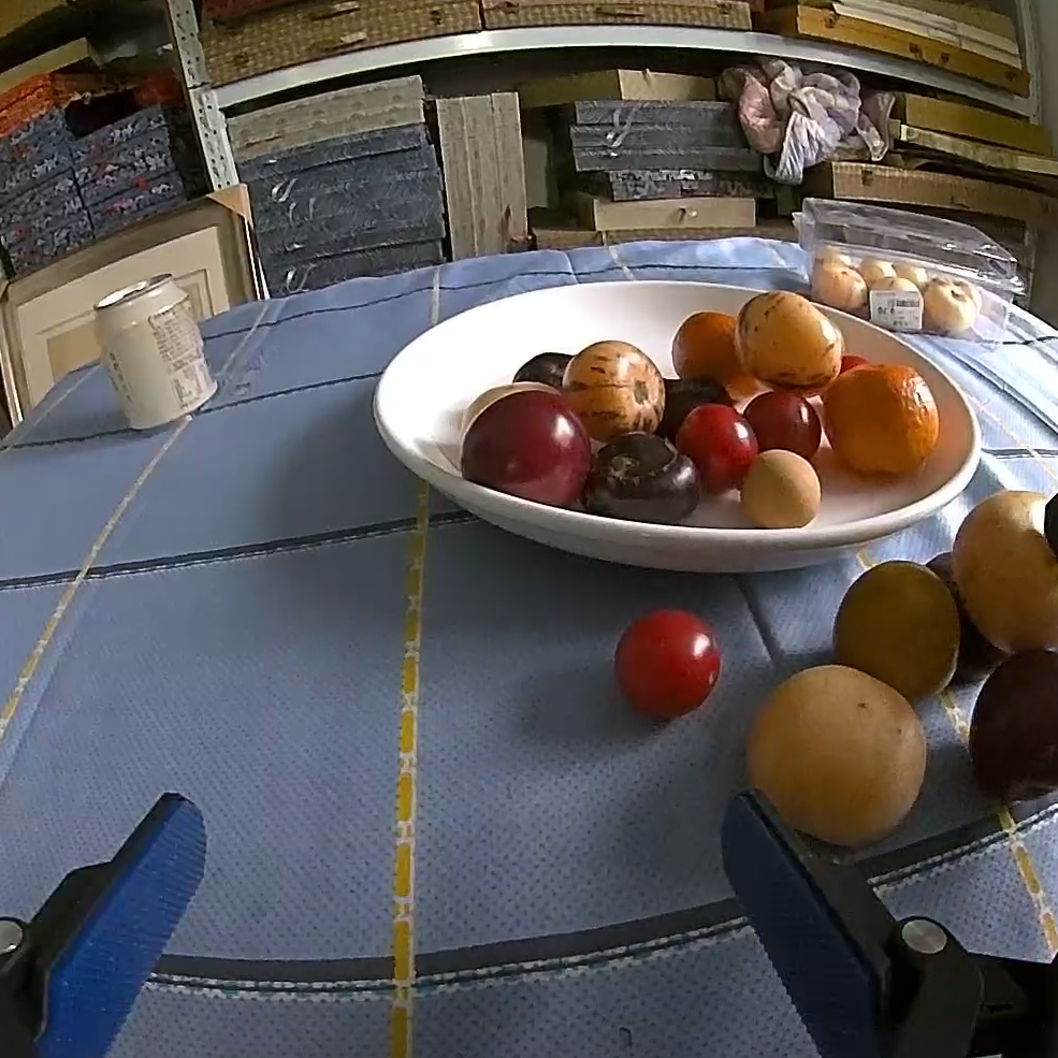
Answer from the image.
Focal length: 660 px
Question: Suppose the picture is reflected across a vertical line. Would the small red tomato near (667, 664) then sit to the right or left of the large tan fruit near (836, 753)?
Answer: right

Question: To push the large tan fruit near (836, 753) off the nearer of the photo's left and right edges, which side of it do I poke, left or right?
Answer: left

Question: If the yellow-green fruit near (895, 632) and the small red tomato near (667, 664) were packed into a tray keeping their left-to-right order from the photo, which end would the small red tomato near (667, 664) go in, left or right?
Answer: left

